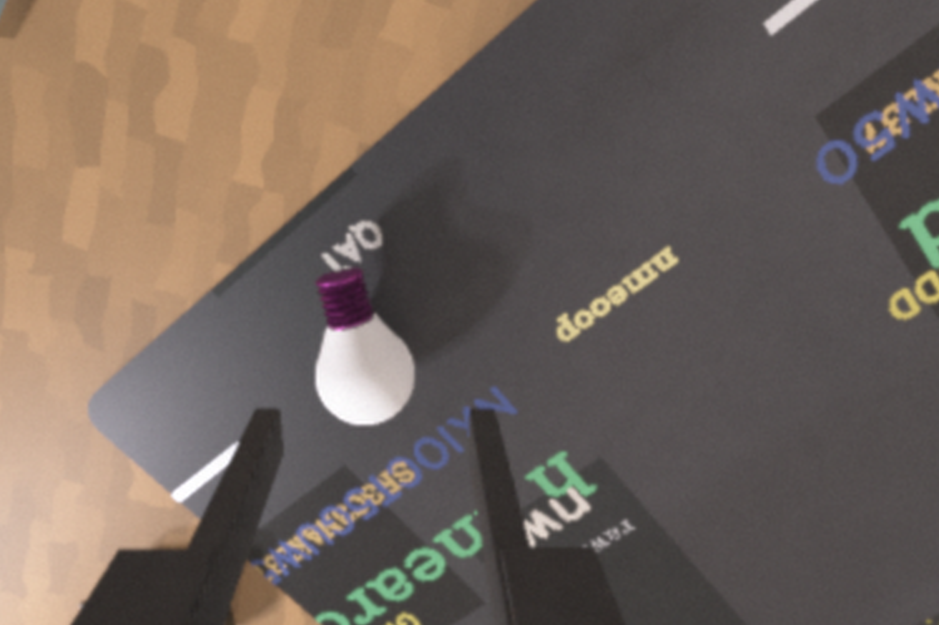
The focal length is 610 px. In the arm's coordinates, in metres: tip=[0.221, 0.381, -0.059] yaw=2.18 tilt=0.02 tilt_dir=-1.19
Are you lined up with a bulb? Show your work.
Bulb: pixel (360, 355)
Spot straight below the gripper: (384, 374)
Error right in the picture ≈ -0.008 m
Error up in the picture ≈ 0.006 m
Picture right, in the arm's axes = (cos(yaw), sin(yaw)) = (cos(2.18), sin(2.18)) = (-0.572, 0.820)
Picture up, in the arm's axes = (-sin(yaw), cos(yaw)) = (-0.820, -0.572)
Move = error right · picture right + error up · picture up = -0.008 · (-0.572, 0.820) + 0.006 · (-0.820, -0.572) = (0.000, -0.010) m
Goal = tip + move = (0.221, 0.381) + (0.000, -0.010) = (0.221, 0.371) m
Length of the move = √(0.000² + (-0.010)²) = 0.010 m
Lined up (within 0.02 m)? 0.010 < 0.02, so yes
